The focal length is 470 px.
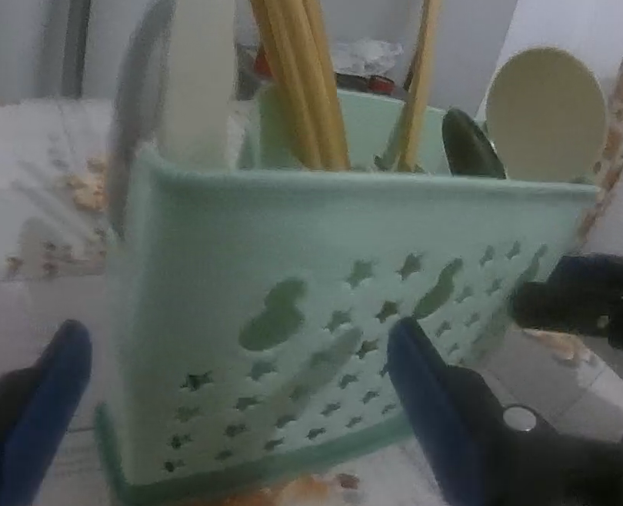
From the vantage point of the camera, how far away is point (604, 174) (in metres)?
1.35

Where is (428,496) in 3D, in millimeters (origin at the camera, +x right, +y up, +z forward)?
(58, -115, 198)

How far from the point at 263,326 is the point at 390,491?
0.440 ft

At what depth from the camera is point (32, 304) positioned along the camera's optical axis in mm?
209

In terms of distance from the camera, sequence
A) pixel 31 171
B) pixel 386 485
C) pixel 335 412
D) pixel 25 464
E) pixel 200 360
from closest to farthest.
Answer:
pixel 25 464 → pixel 200 360 → pixel 335 412 → pixel 386 485 → pixel 31 171

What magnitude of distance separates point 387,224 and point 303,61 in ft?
0.19

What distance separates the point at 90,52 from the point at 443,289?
0.90 m

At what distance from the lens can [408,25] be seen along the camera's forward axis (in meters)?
1.38

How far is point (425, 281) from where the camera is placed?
0.13 m

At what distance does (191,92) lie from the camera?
0.270 ft

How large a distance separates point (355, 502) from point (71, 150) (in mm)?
332

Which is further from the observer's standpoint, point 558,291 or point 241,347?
point 558,291

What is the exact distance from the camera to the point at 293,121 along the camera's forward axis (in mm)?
140

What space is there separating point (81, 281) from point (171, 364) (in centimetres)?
16.0

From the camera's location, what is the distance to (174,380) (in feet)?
0.36

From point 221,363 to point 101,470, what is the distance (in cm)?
9.4

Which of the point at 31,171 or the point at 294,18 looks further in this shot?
the point at 31,171

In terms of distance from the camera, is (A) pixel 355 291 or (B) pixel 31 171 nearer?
(A) pixel 355 291

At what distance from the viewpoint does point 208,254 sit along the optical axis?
0.288 feet

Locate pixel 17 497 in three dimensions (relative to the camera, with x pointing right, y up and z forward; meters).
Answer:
(-0.048, -0.045, 0.062)

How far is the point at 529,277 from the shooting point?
0.580 feet

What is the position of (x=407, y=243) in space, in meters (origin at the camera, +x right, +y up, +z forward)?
(0.024, 0.002, 0.118)

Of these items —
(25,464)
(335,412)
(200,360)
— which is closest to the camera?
(25,464)
